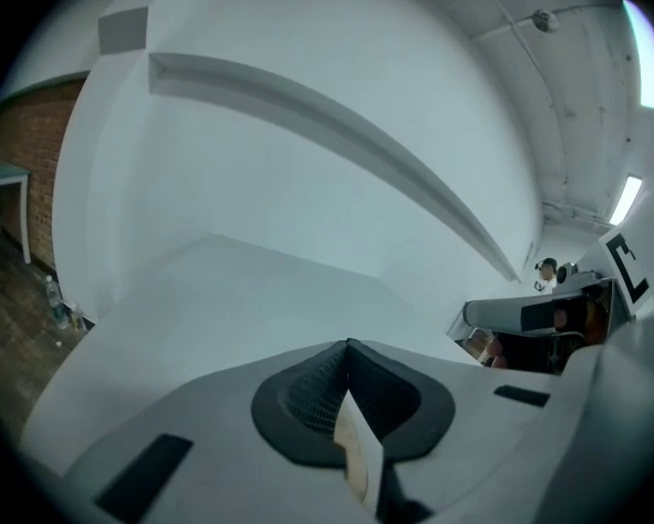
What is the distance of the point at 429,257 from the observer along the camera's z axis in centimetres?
119.1

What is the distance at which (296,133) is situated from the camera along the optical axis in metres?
0.68

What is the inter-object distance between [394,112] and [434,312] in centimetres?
175.9

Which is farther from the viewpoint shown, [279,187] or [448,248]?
[448,248]

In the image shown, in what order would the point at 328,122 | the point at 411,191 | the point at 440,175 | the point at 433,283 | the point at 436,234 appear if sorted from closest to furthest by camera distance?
the point at 328,122, the point at 440,175, the point at 411,191, the point at 436,234, the point at 433,283

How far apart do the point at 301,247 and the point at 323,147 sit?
527 mm

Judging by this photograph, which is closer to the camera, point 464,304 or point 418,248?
point 418,248

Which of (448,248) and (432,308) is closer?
(448,248)

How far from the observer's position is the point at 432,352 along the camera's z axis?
44.1cm

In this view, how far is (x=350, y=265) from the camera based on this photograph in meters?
1.02

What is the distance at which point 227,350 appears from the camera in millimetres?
258

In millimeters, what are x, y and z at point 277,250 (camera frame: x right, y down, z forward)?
(-265, -58, 875)

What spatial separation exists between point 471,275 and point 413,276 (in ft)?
3.33

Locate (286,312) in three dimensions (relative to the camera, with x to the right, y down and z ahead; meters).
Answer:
(-0.109, 0.135, 0.431)

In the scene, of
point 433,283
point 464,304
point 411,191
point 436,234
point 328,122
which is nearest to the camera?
point 328,122

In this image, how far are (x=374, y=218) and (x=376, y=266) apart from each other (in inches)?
12.60

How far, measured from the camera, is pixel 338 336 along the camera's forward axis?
0.41 meters

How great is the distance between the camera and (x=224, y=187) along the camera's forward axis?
0.69 m

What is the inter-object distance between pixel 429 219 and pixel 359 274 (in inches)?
25.97

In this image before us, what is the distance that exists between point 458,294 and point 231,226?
216.5cm

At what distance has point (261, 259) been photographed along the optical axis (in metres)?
0.70

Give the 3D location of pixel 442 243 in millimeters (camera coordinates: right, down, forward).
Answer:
(935, -152, 1177)

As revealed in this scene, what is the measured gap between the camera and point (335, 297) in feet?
2.04
